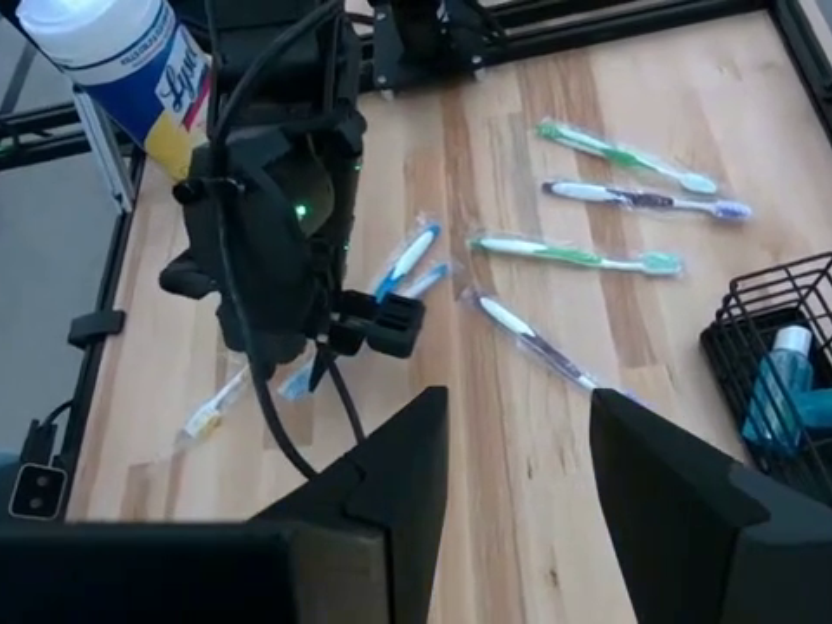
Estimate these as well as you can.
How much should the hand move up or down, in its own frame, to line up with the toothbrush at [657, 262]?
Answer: Move 7.4 cm down.
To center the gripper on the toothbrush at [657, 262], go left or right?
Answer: For the toothbrush at [657, 262], it's right.
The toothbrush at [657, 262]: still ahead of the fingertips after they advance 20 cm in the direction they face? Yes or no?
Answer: Yes.
